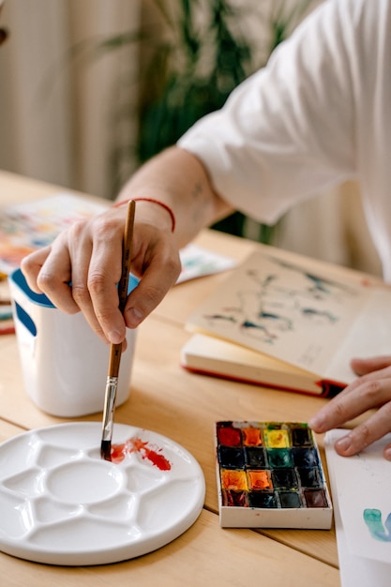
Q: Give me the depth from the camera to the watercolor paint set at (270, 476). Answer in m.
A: 0.738 meters
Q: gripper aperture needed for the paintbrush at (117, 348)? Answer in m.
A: 0.007 meters
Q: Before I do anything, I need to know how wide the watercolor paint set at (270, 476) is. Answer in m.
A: 0.089 meters
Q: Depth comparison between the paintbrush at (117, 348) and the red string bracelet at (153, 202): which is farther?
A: the red string bracelet
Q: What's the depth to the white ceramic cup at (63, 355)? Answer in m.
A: 0.797 meters
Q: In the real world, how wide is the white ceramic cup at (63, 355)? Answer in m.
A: 0.114 meters
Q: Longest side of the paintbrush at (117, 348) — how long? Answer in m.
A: 0.184 meters
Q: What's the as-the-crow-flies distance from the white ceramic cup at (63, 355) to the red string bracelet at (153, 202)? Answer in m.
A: 0.186 meters
